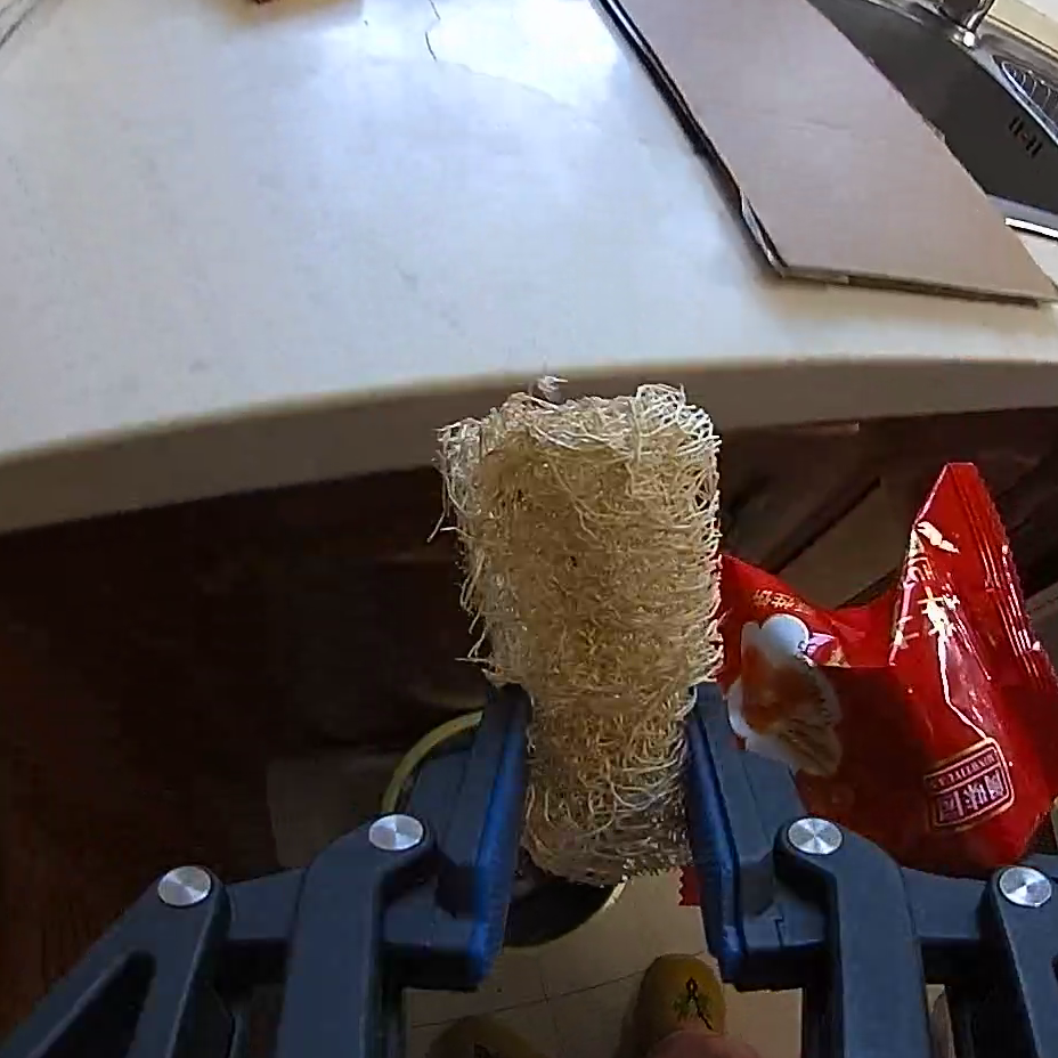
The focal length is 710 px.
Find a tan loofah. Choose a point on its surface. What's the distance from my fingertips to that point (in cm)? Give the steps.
Where the fingertips would meet: pixel (590, 710), depth ≈ 13.1 cm
Tan loofah: pixel (585, 507), depth ≈ 10.1 cm
Forward = object depth − fingertip depth = 10.1 − 13.1 = -3.0 cm
Right of the fingertips ≈ -0.1 cm
Down from the fingertips ≈ -3.7 cm
Total distance = √(forward² + right² + down²) = √((-3.0)² + (-0.1)² + (-3.7)²) = 4.8 cm
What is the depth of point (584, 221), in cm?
21.1
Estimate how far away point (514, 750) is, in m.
0.097
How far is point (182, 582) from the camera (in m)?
0.264
